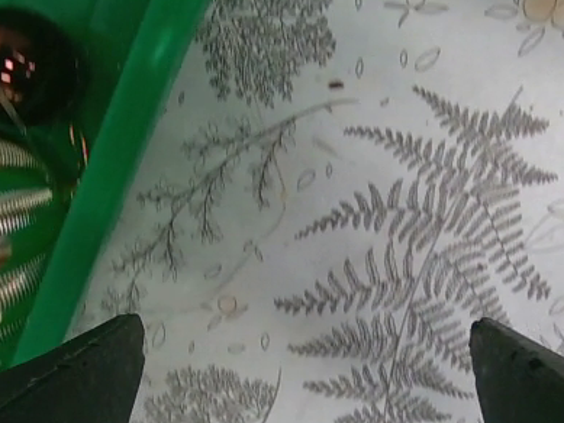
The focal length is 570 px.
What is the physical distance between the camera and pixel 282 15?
201mm

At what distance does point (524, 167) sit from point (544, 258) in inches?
1.41

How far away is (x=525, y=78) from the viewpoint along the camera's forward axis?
196 mm

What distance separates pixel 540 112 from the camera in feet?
0.65

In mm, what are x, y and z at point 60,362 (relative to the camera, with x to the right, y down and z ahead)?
(-42, 29, 107)

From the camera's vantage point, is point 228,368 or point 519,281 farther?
point 228,368

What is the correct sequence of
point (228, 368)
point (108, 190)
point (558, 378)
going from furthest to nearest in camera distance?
point (228, 368) → point (108, 190) → point (558, 378)

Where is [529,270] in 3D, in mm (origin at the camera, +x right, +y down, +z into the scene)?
(94, 22, 208)

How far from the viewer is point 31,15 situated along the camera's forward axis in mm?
186

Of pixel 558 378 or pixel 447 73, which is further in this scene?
pixel 447 73

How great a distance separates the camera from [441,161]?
0.20 metres

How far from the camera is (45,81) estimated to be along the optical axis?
18.3cm

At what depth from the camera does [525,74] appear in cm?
19.6

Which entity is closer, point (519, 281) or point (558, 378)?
point (558, 378)

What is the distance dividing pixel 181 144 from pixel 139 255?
47 mm

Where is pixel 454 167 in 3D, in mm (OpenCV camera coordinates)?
(63, -16, 204)

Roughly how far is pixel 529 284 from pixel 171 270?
0.14 meters

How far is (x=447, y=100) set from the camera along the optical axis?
200mm

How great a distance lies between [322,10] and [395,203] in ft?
0.24

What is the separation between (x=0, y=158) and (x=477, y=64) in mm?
157

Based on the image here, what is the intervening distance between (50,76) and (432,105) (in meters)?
0.13

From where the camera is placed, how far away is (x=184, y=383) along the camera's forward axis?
233 millimetres

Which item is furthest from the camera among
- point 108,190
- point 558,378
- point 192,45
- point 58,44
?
point 192,45
